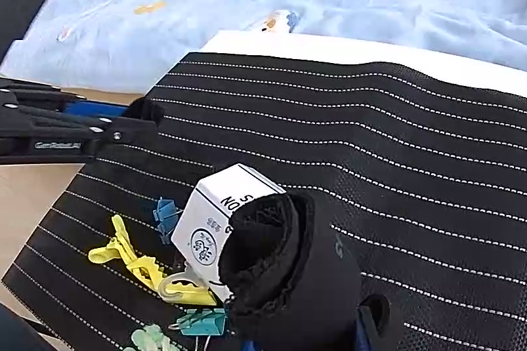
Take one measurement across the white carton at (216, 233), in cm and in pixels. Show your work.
Real size ~ 6.6 cm
Opposite edges: (195, 276), (250, 167)
Apparent size = sqrt((250 - 195)**2 + (276 - 167)**2) = 122 px
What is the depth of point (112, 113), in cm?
26.3
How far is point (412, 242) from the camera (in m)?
0.22
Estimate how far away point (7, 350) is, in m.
0.27
